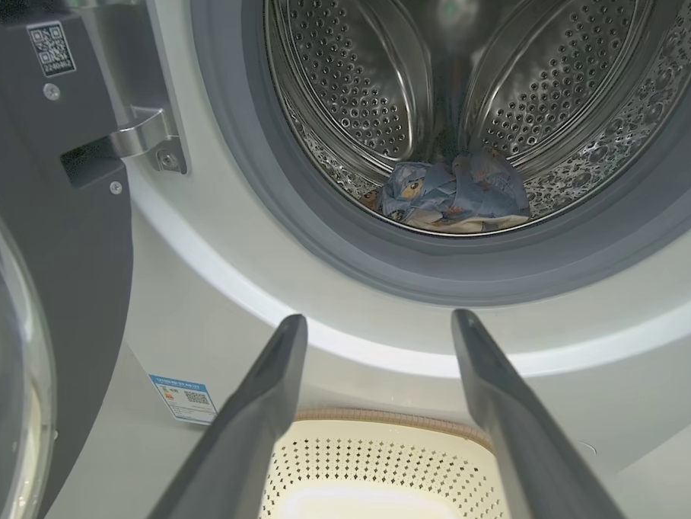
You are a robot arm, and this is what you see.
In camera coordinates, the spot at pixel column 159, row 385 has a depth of 41.9 centimeters.
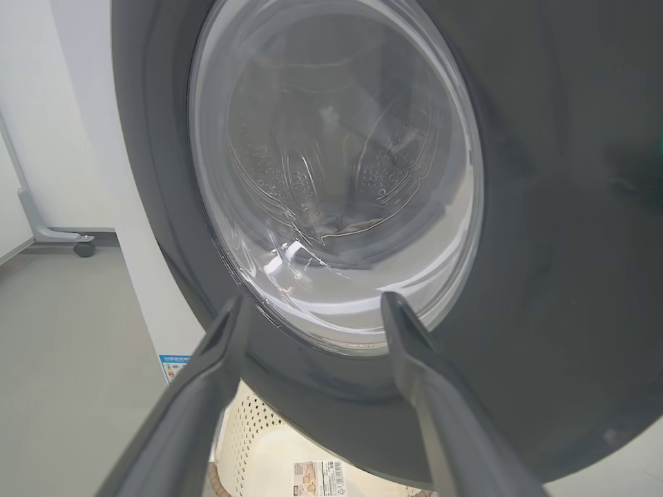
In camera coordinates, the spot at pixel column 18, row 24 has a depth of 81.5 centimeters.
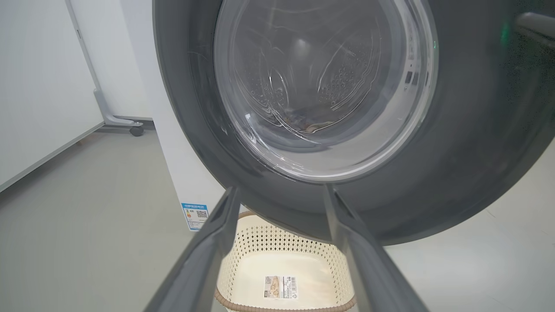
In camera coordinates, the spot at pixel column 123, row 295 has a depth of 42.6 centimeters.
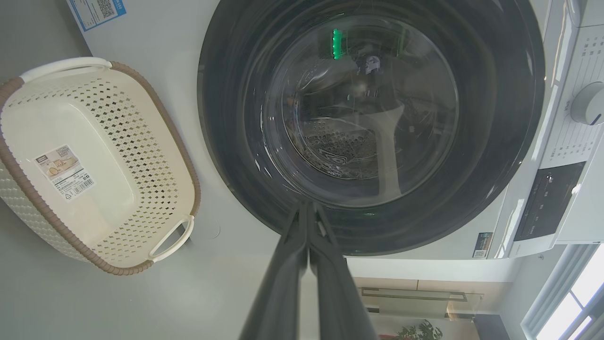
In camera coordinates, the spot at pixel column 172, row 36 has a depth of 35.3 centimeters.
